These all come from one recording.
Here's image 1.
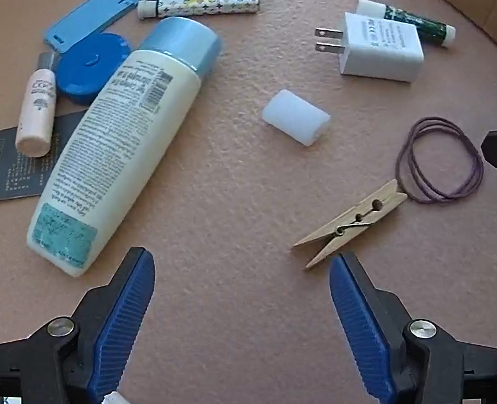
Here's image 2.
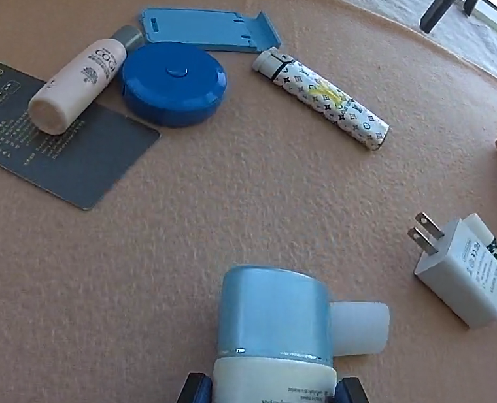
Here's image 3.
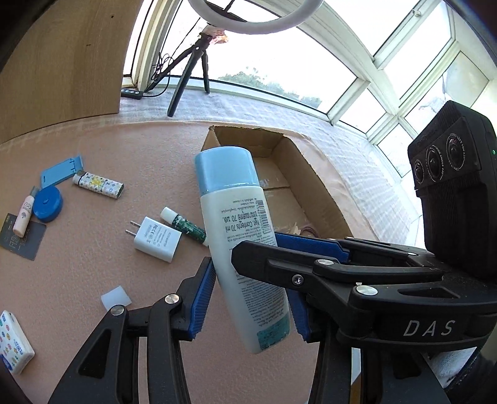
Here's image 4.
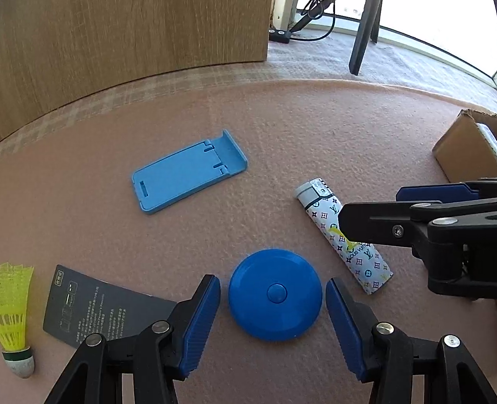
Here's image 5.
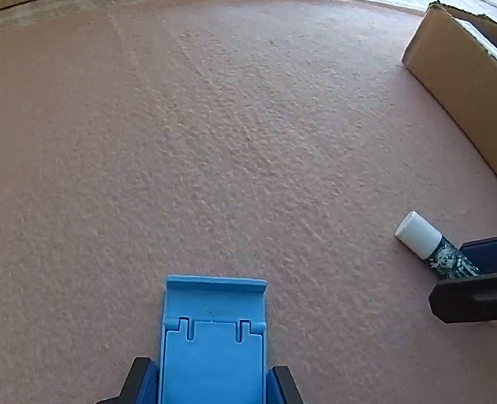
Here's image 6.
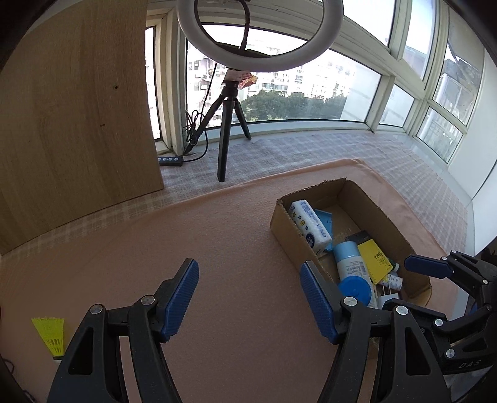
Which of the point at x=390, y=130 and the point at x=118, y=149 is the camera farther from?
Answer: point at x=390, y=130
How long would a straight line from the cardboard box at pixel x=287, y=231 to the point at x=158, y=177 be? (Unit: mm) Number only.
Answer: 248
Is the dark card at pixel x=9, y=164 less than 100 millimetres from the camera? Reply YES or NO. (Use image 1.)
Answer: NO
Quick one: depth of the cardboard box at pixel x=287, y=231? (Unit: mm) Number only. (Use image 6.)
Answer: 252
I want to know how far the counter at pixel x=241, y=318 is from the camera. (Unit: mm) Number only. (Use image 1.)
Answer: 156
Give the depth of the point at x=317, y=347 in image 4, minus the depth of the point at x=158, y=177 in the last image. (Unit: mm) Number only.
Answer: -209
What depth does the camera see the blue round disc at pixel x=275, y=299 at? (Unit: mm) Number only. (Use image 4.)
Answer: 113
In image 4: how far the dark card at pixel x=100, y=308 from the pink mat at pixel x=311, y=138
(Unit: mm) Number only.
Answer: 197
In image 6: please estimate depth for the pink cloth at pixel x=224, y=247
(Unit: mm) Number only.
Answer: 274
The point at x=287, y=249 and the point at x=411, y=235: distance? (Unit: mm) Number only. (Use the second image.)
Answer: 64
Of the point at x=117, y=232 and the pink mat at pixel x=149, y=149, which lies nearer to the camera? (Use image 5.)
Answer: point at x=117, y=232
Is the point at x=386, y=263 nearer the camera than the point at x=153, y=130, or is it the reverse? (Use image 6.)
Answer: point at x=386, y=263
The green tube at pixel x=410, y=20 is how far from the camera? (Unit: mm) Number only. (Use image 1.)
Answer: 201
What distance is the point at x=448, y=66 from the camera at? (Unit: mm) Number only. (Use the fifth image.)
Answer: 250
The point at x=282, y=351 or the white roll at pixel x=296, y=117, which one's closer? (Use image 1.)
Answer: point at x=282, y=351
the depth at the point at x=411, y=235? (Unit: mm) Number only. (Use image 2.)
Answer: 182
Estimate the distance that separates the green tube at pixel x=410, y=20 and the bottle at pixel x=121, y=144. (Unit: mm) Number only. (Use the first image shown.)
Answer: 194
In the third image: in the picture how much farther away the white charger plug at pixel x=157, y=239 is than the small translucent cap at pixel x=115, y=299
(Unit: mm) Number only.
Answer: 45
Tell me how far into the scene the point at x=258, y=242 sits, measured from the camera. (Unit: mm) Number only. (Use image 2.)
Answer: 163
